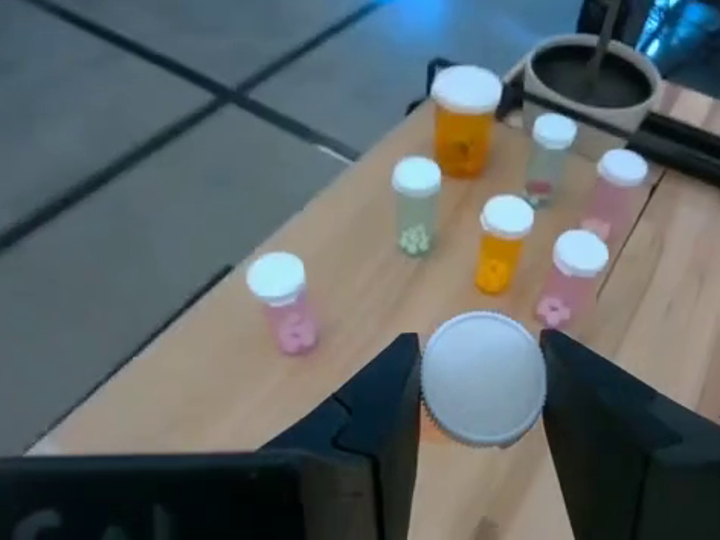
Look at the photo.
Query: Which of the white cap at column 467, row 87 or the pink bottle at column 275, row 275 does not have the other one to its left, from the camera's view?
Result: the pink bottle
Query: A vertical partition drawn in the image halfway between the white cap at column 467, row 87 and the pink bottle at column 275, row 275 splits the picture in two. Which part holds the pink bottle at column 275, row 275: left or right?
Result: left
